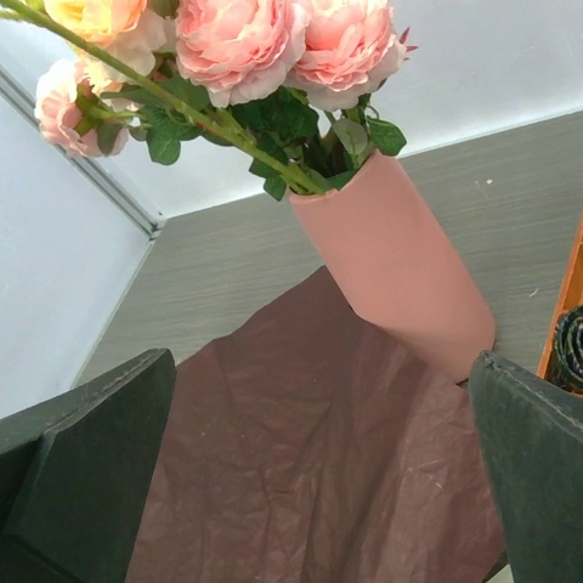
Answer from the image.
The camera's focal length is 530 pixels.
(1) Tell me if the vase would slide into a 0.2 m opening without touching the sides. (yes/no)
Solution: Yes.
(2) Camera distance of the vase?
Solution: ~0.406 m.
